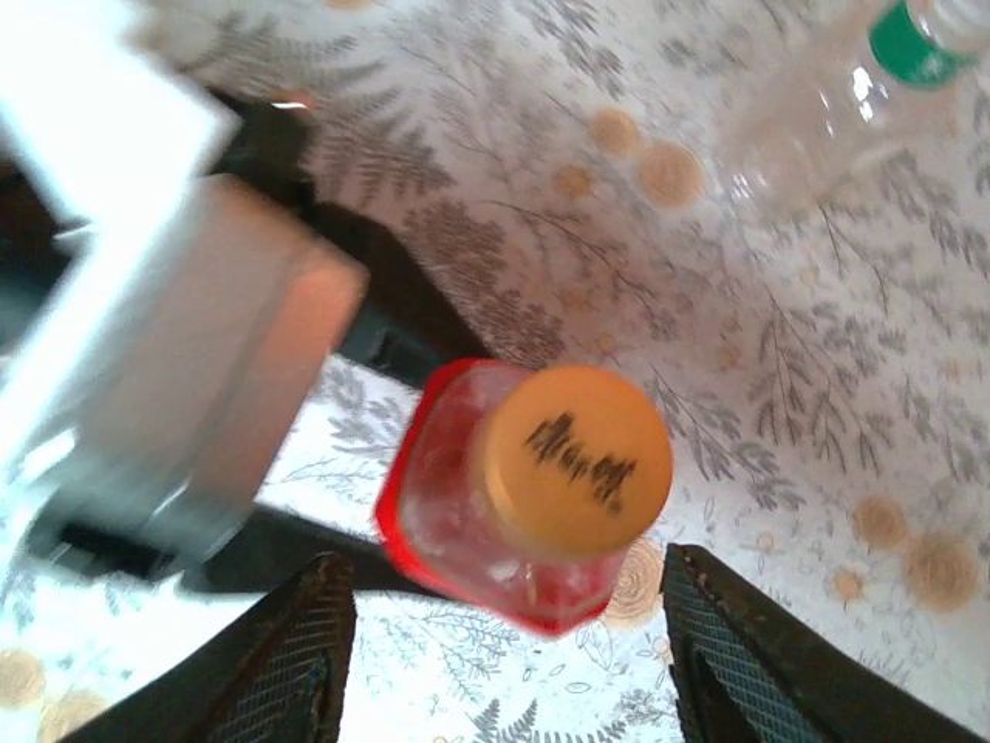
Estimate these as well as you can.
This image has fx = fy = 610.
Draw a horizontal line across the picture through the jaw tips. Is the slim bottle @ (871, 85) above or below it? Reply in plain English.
In the picture, the slim bottle @ (871, 85) is above the jaw tips.
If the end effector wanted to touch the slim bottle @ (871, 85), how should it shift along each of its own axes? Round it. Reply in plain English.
In the end effector's own frame, reaching the slim bottle @ (871, 85) takes a move of 14 centimeters to the right, 7 centimeters up and 19 centimeters forward.
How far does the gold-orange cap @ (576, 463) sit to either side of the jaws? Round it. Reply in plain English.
Roughly 1 centimeter to the right for the gold-orange cap @ (576, 463).
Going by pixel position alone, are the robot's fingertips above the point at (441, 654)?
Yes.
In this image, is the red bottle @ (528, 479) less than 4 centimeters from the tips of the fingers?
yes
